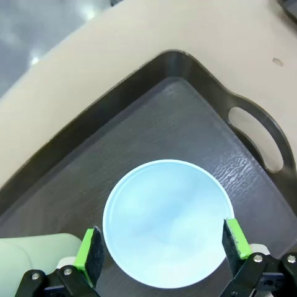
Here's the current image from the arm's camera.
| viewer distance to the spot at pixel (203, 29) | 274 millimeters |
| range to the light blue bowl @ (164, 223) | 186 millimeters |
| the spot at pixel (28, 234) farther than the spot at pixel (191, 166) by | 74 millimeters |
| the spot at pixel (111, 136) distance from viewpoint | 262 millimeters |
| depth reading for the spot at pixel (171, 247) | 180 millimeters |
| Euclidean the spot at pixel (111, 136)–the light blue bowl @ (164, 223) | 123 millimeters |
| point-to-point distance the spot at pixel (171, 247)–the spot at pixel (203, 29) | 271 millimeters |
